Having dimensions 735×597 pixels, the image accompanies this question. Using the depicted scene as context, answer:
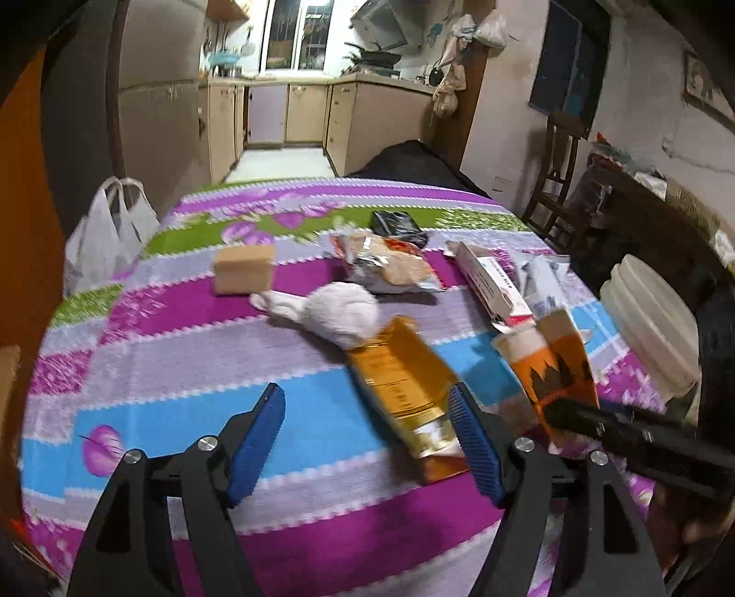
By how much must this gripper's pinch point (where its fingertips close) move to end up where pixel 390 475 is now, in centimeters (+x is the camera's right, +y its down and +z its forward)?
(1.4, 5.7, 0.9)

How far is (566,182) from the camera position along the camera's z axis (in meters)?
1.278

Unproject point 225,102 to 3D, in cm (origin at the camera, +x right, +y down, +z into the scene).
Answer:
(-95.2, -142.1, 134.4)

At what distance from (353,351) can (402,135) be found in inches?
65.48

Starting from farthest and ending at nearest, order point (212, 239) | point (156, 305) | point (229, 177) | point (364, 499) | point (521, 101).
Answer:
point (229, 177)
point (521, 101)
point (212, 239)
point (156, 305)
point (364, 499)

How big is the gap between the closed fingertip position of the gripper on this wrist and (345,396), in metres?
0.047

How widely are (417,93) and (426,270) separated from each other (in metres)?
1.592

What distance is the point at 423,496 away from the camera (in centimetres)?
13.2

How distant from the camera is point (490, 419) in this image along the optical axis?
0.290 feet

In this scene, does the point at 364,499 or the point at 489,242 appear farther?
the point at 489,242

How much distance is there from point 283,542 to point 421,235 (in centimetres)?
29.0

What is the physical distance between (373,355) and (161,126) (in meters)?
0.995

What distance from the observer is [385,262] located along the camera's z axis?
0.211 meters

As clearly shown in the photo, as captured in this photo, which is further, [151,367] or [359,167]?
[359,167]

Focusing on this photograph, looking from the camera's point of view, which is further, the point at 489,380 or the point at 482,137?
the point at 482,137

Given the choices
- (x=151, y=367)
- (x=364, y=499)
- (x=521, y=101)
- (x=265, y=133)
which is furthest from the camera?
(x=265, y=133)

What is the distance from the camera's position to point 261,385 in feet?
0.549

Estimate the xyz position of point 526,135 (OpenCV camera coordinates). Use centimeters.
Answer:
(96.3, -105.5, 124.2)

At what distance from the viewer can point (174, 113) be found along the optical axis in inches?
24.53

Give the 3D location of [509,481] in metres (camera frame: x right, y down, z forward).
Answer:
(0.041, 0.048, 0.062)

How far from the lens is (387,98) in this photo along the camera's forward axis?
124.8cm

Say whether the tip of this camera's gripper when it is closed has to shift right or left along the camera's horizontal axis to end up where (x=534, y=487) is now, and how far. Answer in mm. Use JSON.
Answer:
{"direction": "right", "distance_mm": 45}

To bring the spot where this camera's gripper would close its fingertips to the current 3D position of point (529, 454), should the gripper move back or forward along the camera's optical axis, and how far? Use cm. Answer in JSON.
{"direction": "back", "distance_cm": 6.4}

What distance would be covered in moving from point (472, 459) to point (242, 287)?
0.200 m

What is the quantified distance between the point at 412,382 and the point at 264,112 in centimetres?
320.1

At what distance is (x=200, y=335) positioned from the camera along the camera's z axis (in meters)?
0.184

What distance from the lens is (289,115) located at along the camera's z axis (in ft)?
7.804
